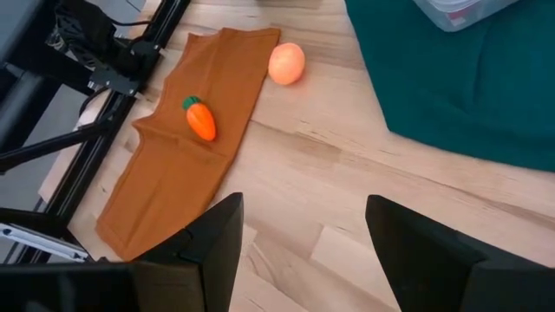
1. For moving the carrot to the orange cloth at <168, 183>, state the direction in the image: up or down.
down
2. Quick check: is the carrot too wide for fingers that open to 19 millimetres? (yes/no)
yes
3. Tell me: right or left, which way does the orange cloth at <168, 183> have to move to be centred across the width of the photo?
right
